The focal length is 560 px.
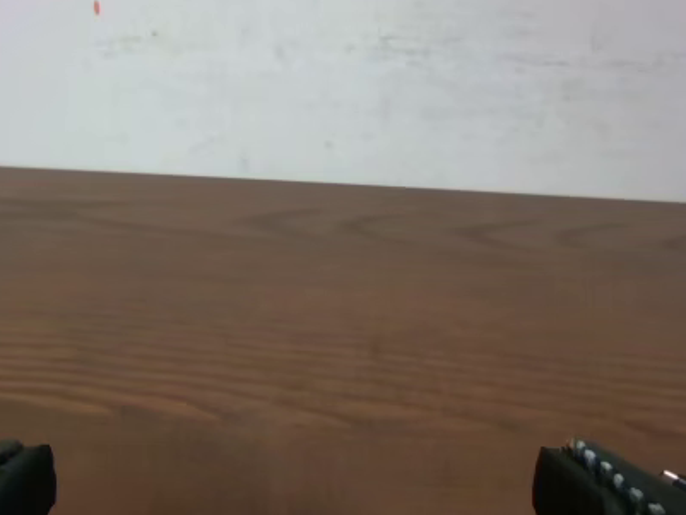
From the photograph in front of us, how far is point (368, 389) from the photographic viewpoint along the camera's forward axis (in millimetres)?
340

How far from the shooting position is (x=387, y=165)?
59.4 cm

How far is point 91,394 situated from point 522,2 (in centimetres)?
48.8

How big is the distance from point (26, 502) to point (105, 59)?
0.515m

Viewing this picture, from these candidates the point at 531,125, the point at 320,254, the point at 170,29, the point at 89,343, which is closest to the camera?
the point at 89,343

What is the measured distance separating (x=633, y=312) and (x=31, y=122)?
578mm

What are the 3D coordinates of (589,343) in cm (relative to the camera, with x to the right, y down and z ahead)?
(17.3, 6.1, 40.4)

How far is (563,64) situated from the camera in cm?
55.6

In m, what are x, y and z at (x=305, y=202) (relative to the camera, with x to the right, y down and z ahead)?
(-0.039, -0.055, 0.563)

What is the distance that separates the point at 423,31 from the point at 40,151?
403mm

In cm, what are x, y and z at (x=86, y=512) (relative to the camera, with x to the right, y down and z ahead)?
(-12.1, 12.0, 24.7)

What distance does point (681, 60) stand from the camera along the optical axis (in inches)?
22.22

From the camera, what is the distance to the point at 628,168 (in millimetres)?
618

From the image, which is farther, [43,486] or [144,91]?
[144,91]

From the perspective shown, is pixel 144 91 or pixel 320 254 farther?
pixel 144 91

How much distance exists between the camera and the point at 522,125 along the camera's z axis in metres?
0.585

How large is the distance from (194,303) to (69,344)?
0.090 metres

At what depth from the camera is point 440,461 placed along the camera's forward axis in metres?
0.298

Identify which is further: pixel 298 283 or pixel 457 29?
pixel 457 29

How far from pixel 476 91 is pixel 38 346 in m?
0.452

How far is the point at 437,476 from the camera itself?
290 millimetres

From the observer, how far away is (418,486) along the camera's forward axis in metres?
0.282

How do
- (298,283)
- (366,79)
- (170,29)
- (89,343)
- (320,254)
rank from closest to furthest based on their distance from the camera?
1. (89,343)
2. (298,283)
3. (320,254)
4. (170,29)
5. (366,79)
